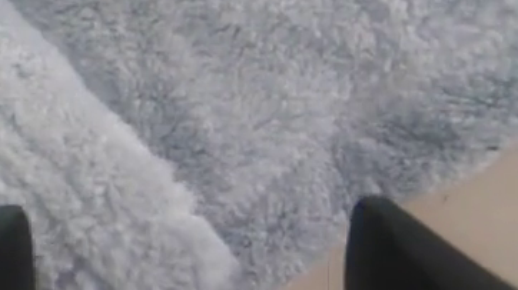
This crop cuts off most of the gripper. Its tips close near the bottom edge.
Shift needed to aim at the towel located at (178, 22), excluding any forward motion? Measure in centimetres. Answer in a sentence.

In its own frame, the gripper should go toward the towel by 0.4 cm to the left and 3.5 cm up.

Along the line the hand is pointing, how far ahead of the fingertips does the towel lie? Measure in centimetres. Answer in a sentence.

The fingertips would draw even with the towel after a forward move of 4.3 cm.

